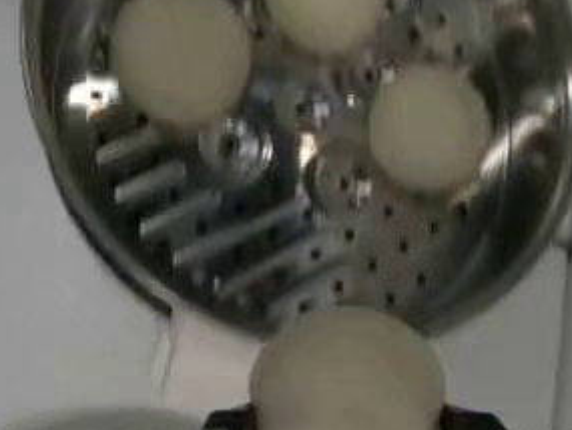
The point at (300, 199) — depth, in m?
Maybe 0.389 m.
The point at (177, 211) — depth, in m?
Maybe 0.371 m.
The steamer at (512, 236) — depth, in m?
Maybe 0.362 m.
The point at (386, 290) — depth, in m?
Maybe 0.386 m.
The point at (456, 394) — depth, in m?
Maybe 0.540 m.
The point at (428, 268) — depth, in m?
Maybe 0.394 m.
